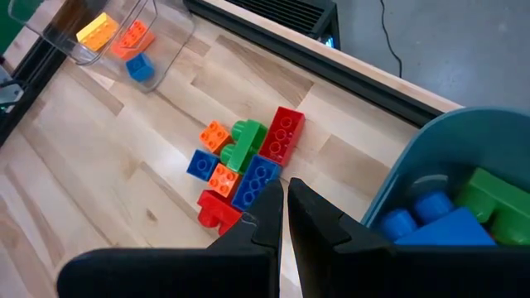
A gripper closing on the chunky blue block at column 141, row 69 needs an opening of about 3.7 centimetres.
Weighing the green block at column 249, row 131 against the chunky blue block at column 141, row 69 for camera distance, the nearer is the green block.
